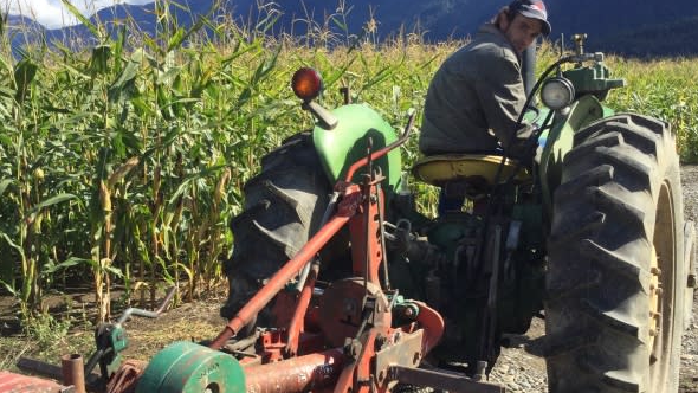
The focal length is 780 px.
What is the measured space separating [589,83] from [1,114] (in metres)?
3.02

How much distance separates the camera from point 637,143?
2685mm

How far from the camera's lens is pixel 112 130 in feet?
13.9

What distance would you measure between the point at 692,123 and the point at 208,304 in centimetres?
985

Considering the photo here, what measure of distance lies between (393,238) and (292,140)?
69 centimetres

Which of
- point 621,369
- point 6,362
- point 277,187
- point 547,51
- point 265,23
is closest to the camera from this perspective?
point 621,369

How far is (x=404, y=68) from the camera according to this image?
23.3 ft

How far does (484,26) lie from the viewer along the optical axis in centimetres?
360

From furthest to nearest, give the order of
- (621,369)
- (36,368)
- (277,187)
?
(277,187) > (621,369) > (36,368)

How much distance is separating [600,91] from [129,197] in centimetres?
257

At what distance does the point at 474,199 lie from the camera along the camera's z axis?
333 cm

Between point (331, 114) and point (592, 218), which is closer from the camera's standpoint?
point (592, 218)

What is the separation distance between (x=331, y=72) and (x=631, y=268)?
3784 mm

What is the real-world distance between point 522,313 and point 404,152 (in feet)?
10.3

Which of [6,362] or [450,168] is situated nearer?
[450,168]

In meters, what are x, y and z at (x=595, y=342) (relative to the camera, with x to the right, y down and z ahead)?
(0.73, 0.43, 2.32)

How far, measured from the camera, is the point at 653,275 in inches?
116

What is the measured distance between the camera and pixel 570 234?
2394 mm

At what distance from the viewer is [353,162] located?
2983 mm

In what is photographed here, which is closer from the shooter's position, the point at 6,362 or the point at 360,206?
the point at 360,206

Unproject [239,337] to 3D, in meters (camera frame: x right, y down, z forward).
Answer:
(-0.31, 0.40, 2.21)

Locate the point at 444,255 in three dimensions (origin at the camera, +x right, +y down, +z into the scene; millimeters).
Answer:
(365, 225, 2999)

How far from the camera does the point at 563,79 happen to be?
299cm
